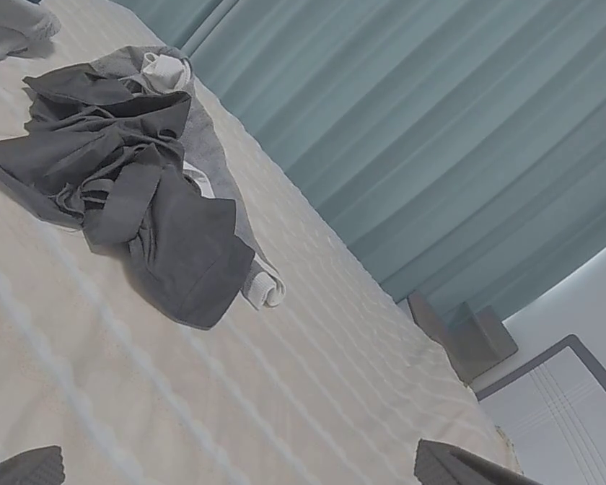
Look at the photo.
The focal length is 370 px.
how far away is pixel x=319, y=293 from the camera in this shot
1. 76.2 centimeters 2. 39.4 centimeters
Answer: 1
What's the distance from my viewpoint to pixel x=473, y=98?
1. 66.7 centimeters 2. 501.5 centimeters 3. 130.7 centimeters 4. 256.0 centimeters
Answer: 3
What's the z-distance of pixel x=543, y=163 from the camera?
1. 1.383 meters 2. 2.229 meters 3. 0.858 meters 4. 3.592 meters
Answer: 1
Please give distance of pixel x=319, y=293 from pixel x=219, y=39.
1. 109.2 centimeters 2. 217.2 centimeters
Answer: 1
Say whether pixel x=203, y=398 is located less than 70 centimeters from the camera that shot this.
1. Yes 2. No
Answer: 1
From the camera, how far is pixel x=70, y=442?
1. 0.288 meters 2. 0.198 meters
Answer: 2
